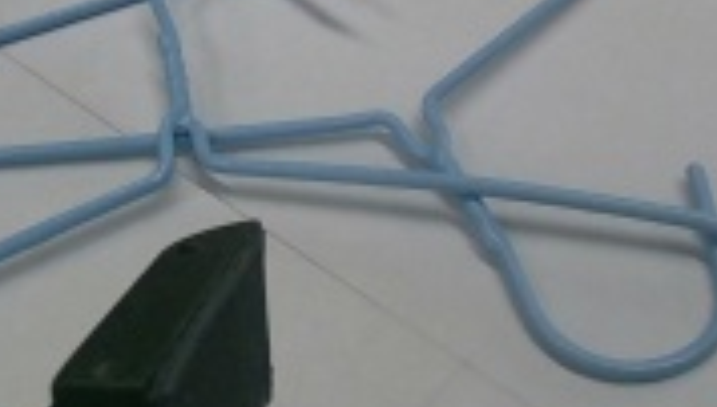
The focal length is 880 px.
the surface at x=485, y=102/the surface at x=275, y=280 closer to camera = The surface at x=275, y=280
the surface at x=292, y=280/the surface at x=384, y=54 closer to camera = The surface at x=292, y=280
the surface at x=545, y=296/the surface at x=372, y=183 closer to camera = The surface at x=545, y=296
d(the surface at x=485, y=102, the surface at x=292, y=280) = 7.6 cm
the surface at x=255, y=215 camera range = 22.5 cm
